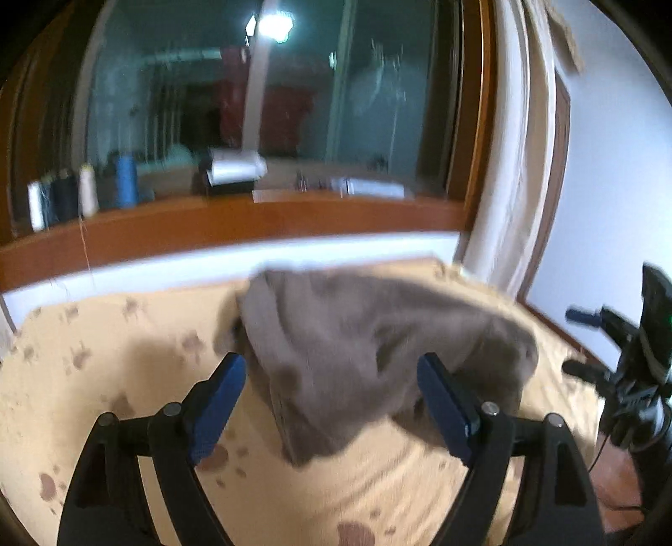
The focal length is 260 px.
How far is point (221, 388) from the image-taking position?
81 mm

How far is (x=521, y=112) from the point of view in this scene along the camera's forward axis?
0.529m

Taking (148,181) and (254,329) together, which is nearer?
(254,329)

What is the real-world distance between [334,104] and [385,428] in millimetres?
720

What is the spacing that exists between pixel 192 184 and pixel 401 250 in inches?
23.70

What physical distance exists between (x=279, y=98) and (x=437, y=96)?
22.27 inches

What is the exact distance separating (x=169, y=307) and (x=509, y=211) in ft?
3.330

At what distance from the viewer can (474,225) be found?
0.821 meters

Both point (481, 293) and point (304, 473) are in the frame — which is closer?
point (304, 473)

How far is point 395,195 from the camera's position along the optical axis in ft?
2.242

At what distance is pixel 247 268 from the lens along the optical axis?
555 millimetres

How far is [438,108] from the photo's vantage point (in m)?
0.695

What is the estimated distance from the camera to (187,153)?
1.548 feet

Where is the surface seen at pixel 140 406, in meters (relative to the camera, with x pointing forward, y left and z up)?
(0.217, 0.231, -0.146)

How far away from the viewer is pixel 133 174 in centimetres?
35.4

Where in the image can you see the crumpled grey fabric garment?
(357,348)

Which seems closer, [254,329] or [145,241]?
[254,329]

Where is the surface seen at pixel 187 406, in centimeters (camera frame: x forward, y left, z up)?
(6.6, 4.7, -3.9)

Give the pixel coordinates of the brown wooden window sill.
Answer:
(235, 222)
